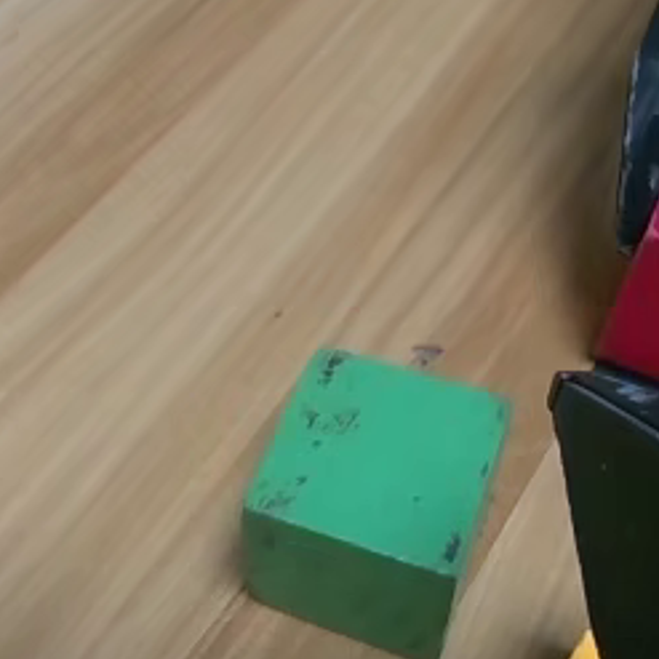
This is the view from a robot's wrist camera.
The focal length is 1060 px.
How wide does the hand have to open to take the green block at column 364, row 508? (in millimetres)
40 millimetres
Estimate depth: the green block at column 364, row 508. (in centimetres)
18.7 centimetres
